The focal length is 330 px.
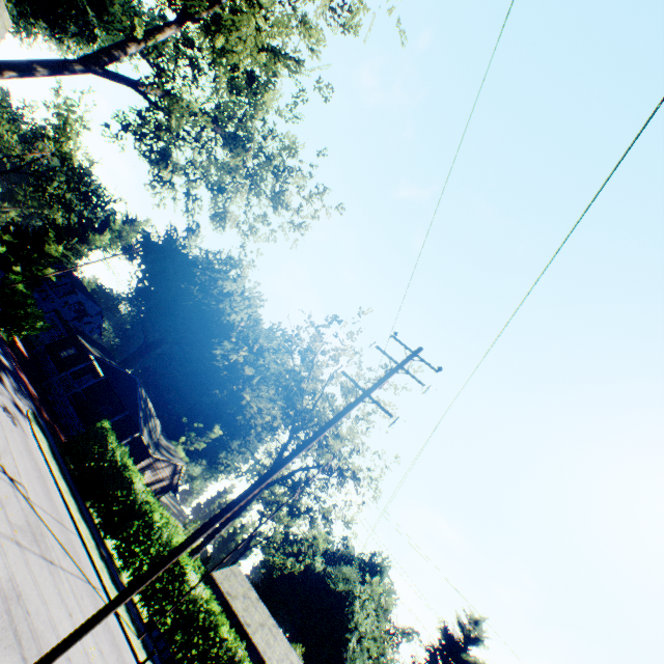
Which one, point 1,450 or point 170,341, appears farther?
point 170,341

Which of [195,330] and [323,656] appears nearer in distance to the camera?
[323,656]

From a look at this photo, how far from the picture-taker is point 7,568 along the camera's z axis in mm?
8211

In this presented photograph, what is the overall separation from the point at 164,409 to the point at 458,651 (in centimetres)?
5299

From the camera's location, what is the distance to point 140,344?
69.8 meters

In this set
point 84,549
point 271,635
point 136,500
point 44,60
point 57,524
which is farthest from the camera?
point 271,635

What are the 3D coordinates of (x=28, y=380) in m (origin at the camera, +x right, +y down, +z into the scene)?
(-23.17, 3.68, 25.34)

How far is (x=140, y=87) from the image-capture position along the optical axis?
1359 centimetres

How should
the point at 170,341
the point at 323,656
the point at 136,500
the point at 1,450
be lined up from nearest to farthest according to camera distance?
the point at 1,450, the point at 136,500, the point at 323,656, the point at 170,341

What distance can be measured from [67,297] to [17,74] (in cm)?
5564

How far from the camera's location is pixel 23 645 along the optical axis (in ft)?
23.2

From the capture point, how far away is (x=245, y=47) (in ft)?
40.0

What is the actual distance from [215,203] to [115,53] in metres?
6.18

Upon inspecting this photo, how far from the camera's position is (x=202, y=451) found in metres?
70.4

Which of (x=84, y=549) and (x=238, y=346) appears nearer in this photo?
(x=84, y=549)

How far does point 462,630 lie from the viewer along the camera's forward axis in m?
40.2

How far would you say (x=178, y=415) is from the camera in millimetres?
55312

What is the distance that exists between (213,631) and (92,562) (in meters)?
7.64

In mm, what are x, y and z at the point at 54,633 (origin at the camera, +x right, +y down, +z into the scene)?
(-7092, 7702, 8484)

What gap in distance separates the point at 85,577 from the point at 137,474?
8247 millimetres

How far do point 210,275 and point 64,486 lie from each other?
1924 inches

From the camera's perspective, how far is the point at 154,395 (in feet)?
208

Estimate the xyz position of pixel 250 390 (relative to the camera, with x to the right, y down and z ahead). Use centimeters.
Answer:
(-1438, 1035, 5862)
